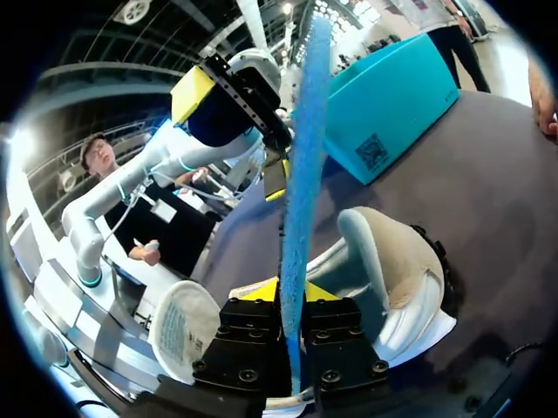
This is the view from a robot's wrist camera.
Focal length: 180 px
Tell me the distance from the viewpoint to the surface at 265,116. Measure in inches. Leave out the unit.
6.9

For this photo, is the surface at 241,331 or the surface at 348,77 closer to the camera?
surface at 241,331

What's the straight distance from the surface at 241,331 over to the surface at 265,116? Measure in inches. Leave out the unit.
7.5

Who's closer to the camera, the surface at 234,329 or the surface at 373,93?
surface at 234,329

